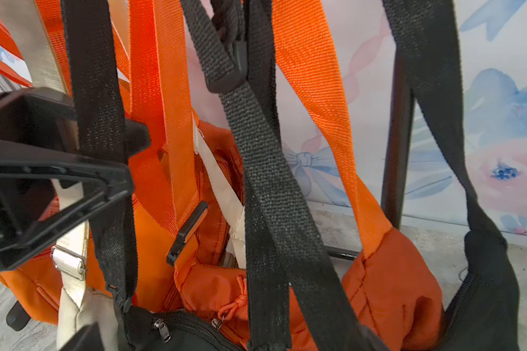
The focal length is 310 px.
Question: Robot, is the zipper at (175, 320) under 10 centimeters from your finger tips?
Answer: no

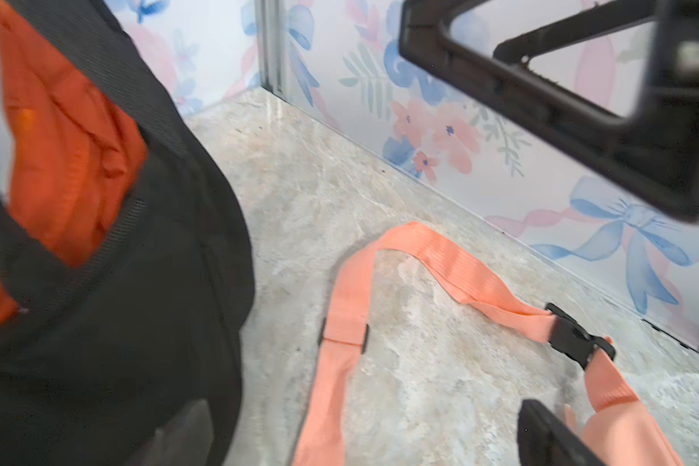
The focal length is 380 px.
Question: Robot, is the black bag at (67, 422) under 36 centimeters from your finger tips?
Answer: yes

